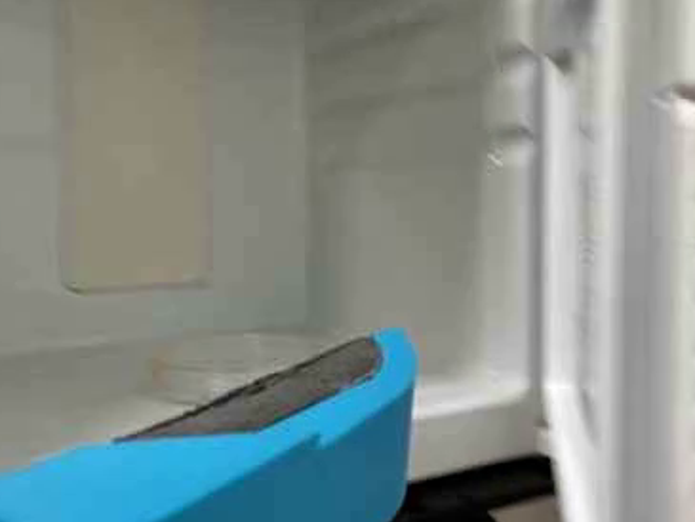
what is distance of point (88, 0) to the camera
(in cm)
Depth: 55.0 cm.

How far is point (324, 189) from where the picture was taken? (in cm)
About 60.1 cm.

Can you estimate how far point (431, 412) is from point (537, 446)? (in cm)
It comes to 6.2 cm.

Give the 3D distance separating point (193, 84) and point (88, 0). (in cm)
About 8.2 cm apart.

Which is closer to the camera if you compare point (193, 84) and point (537, 446)?
Point (537, 446) is closer to the camera.

Would point (414, 65) be farther from the viewpoint than point (221, 183)?
nope

how far point (324, 189) from point (414, 65)
(in cm)
It comes to 13.1 cm.

